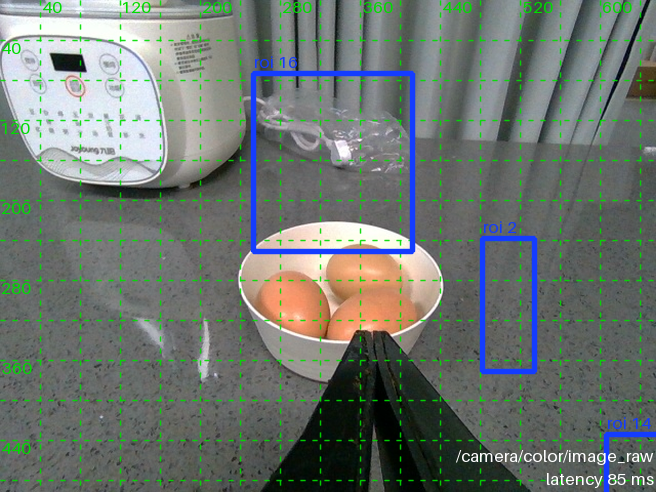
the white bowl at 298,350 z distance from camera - 20.7 centimeters.
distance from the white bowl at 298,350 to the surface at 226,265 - 14.8 centimeters.
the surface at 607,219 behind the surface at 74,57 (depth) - 7.3 centimeters.
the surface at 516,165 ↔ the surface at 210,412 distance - 51.2 centimeters.
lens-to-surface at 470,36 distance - 59.1 centimeters.
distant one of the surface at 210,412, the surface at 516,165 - The surface at 516,165.
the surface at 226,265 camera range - 33.2 centimeters.
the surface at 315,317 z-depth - 22.6 centimeters.
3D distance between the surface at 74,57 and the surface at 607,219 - 53.0 centimeters.
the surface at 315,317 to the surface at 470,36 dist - 55.0 centimeters.
